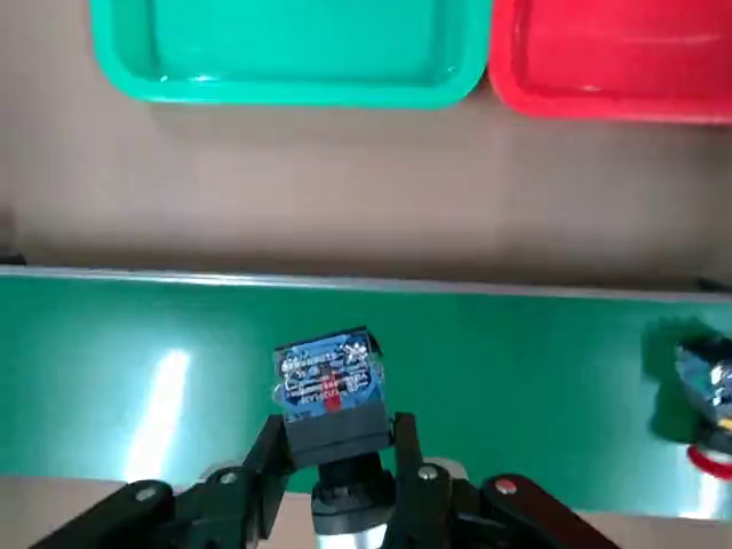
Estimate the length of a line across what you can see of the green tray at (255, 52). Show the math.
Real span ≈ 26.3 cm
Opposite edges: (96, 53), (486, 53)
Span in the image = 486 - 96 = 390 px
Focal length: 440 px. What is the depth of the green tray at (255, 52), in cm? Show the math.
Depth = focal length * real span / span in the image = 440 * 26.3 / 390 = 29.7 cm
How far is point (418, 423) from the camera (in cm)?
29.3
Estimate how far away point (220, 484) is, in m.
0.105
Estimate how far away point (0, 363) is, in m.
0.302
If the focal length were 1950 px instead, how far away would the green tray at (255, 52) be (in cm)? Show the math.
Depth = focal length * real span / span in the image = 1950 * 26.3 / 390 = 131.5 cm
